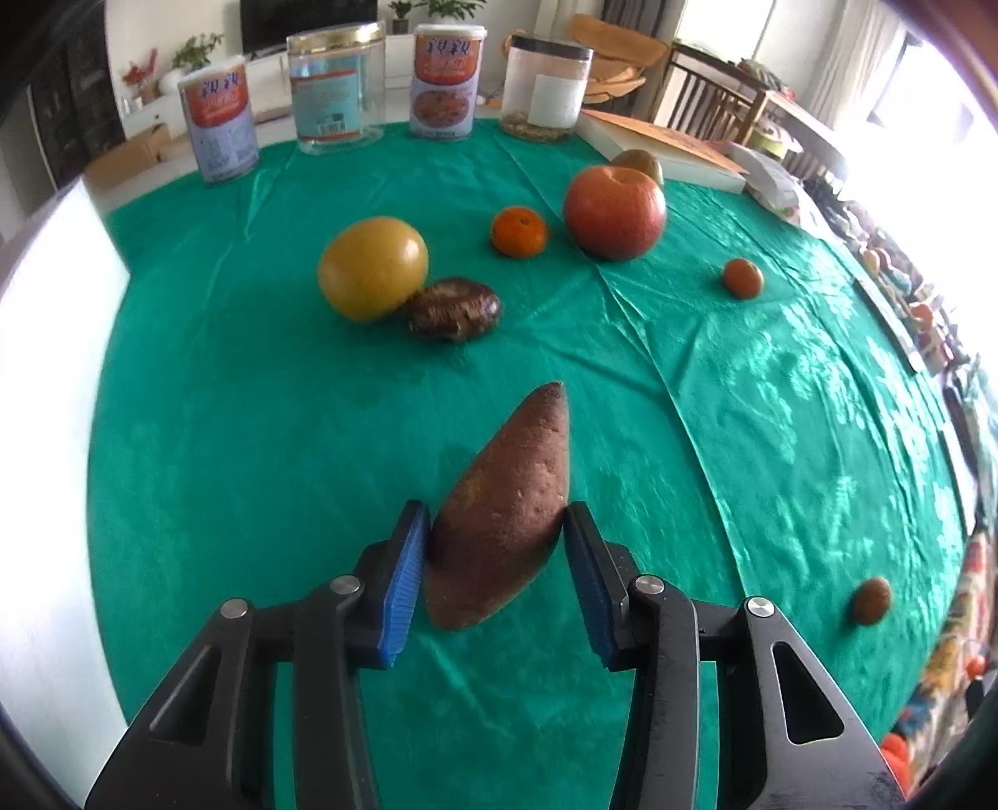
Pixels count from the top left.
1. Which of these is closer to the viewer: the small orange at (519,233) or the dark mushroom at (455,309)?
the dark mushroom
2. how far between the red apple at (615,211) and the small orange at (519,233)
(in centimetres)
approximately 6.0 centimetres
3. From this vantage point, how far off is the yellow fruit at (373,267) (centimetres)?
approximately 15.1 centimetres
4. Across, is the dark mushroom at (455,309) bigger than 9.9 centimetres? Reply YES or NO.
NO
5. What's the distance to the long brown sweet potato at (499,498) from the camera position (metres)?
approximately 0.111 metres
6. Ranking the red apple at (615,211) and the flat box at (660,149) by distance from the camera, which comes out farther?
the flat box
